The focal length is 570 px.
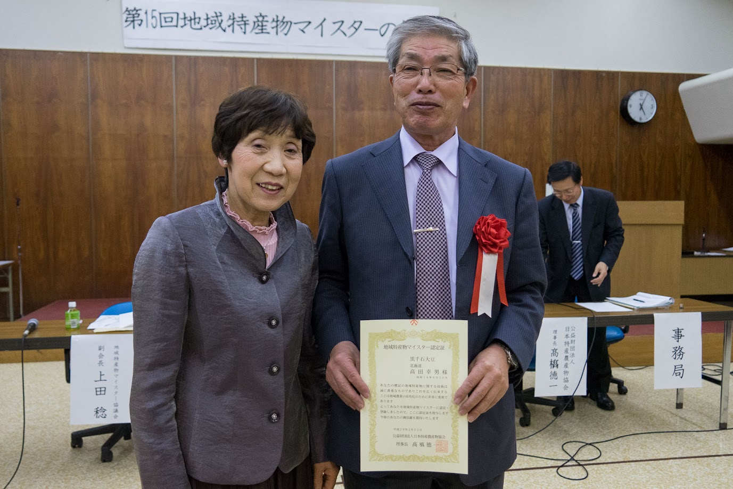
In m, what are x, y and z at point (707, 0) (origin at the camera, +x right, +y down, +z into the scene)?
(4.31, -3.08, 7.15)

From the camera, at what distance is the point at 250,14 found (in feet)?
20.1

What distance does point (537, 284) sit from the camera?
1.32 metres

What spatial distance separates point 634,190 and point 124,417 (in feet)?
21.3

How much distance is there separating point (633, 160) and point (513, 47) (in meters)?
2.09

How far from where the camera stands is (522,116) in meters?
6.77

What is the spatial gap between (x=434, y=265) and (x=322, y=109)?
5.42 meters

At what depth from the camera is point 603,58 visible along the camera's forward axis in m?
6.96

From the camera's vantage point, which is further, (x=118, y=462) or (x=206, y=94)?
(x=206, y=94)

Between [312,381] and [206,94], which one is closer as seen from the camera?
[312,381]

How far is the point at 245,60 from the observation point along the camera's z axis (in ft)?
20.2

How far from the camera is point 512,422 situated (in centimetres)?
131

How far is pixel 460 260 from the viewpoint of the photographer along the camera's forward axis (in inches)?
47.8

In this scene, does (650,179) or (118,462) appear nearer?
(118,462)

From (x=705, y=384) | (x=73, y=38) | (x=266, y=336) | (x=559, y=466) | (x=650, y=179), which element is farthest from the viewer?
(x=650, y=179)

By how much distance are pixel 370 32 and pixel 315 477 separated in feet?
19.2

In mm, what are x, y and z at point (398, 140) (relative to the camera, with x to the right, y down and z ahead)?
(77, -248, 1348)

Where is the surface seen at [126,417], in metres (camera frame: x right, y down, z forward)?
(-1.15, 0.83, 2.72)

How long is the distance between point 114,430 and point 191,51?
4.29 meters

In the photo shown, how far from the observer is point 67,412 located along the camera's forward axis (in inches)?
147

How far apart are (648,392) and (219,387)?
12.7 ft

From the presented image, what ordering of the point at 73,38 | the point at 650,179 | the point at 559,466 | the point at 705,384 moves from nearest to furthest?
the point at 559,466, the point at 705,384, the point at 73,38, the point at 650,179

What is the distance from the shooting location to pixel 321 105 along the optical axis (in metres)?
6.37
